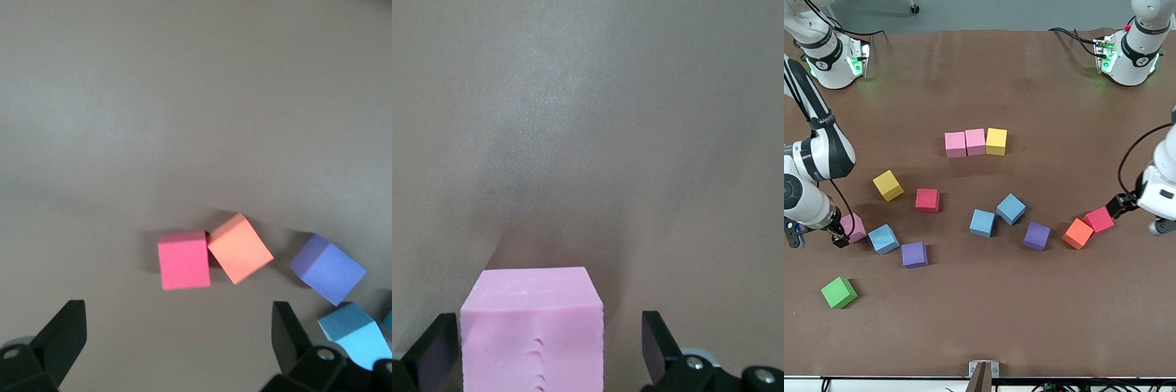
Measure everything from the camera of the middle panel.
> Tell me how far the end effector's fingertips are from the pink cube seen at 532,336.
About 2.3cm from the pink cube seen at 532,336.
